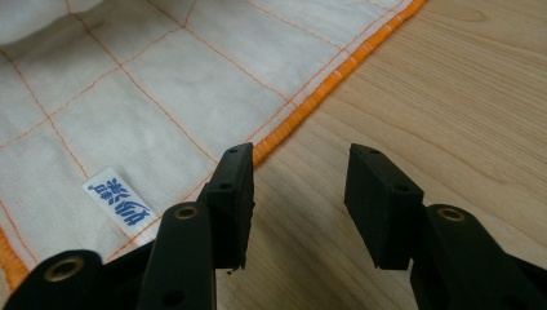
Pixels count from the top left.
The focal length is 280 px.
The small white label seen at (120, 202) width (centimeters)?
1.4 cm

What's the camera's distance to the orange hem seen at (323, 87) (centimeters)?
14.5 cm

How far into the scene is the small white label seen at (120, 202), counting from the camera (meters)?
0.123 m

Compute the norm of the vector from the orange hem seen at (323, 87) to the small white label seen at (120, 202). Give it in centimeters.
11.1 cm

